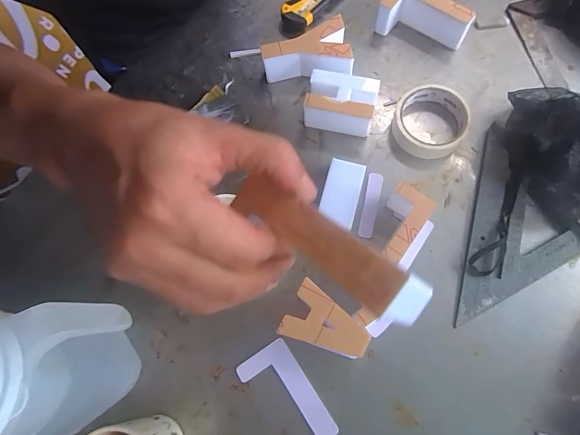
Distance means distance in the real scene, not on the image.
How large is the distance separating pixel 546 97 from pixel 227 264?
1.382 ft

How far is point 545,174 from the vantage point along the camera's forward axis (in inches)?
14.65

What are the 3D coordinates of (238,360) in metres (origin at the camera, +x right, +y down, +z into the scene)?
(-0.055, 0.153, 0.361)

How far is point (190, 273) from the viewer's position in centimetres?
15.4

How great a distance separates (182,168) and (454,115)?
1.322 feet

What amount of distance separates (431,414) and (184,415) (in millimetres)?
253

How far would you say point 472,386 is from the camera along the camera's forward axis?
33.6 centimetres

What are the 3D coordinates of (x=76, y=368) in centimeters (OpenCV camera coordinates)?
(-16.0, 11.5, 26.1)

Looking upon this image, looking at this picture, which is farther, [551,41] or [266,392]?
[551,41]

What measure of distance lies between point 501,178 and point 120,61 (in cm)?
52.0

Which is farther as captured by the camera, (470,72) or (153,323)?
(470,72)

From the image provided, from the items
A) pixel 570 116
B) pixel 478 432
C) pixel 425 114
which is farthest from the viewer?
pixel 425 114

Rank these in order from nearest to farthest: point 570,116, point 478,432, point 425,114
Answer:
point 478,432 → point 570,116 → point 425,114

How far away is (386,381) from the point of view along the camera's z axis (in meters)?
0.345

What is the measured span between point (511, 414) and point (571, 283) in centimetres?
15.9

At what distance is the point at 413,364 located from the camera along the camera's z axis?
349 millimetres

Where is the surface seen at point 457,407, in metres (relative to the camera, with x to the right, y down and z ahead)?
(0.172, 0.194, 0.332)

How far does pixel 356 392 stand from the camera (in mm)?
344

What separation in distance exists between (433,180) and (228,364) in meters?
0.320

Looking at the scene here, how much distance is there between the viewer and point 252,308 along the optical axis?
376mm

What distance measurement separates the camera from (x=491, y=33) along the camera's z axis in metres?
0.472

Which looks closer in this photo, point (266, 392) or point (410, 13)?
point (266, 392)

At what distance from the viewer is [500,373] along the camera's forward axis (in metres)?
0.337
